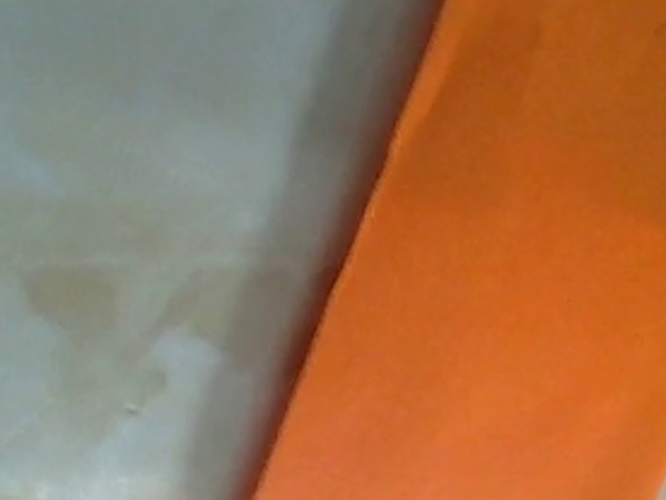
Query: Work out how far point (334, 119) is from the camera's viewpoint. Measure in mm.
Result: 113 mm.
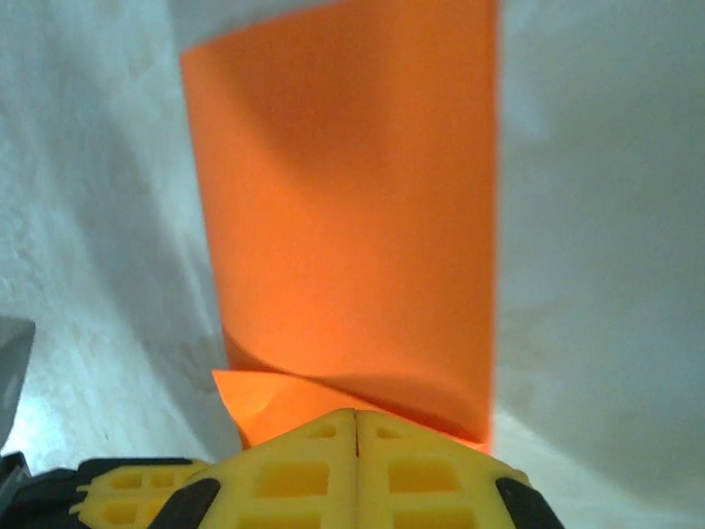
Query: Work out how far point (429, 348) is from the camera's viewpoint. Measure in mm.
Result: 106 mm.
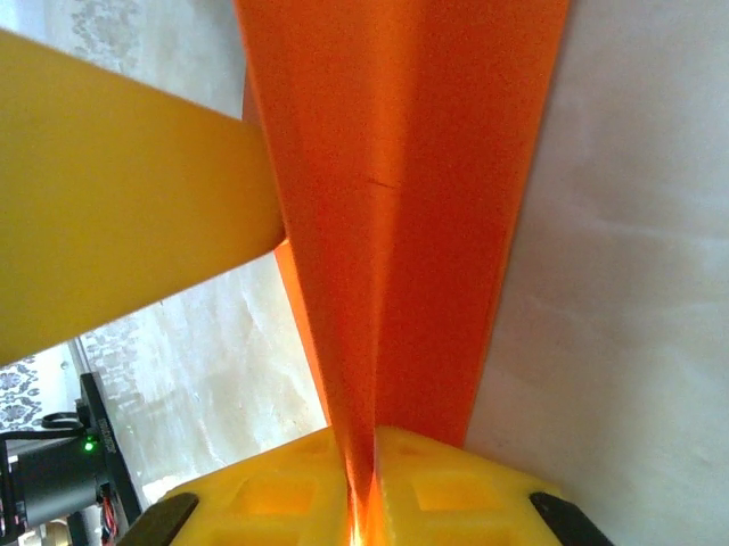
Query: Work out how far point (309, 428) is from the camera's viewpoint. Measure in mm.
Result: 128 mm.
